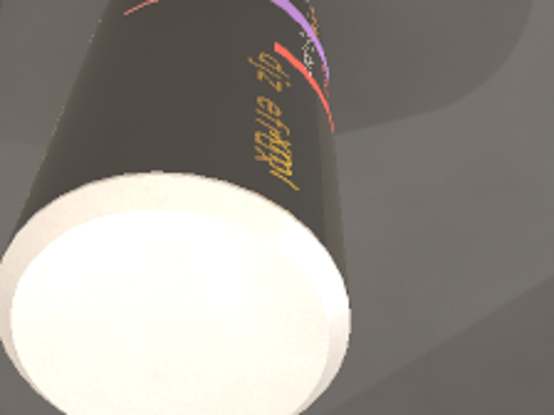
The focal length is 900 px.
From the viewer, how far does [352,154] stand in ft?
0.921

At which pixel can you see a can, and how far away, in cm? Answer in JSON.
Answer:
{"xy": [186, 216], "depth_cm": 14.7}

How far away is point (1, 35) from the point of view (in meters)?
0.260

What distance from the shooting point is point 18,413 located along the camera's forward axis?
1.130 ft

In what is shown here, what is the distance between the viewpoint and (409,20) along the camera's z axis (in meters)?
0.258

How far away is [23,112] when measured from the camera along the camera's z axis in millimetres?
273
